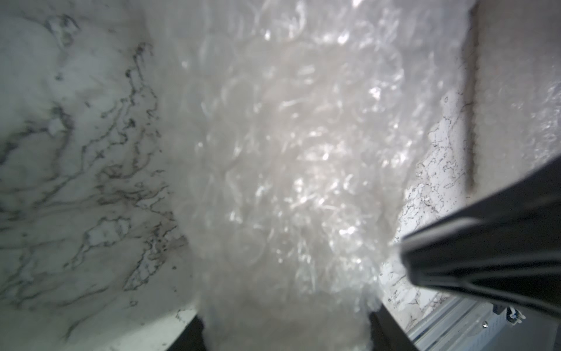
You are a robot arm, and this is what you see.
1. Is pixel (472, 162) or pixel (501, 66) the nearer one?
Pixel (501, 66)
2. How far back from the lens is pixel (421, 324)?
About 8.2 inches
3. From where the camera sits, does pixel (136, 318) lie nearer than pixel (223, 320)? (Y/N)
N
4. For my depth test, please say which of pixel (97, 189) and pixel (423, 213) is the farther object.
Pixel (423, 213)
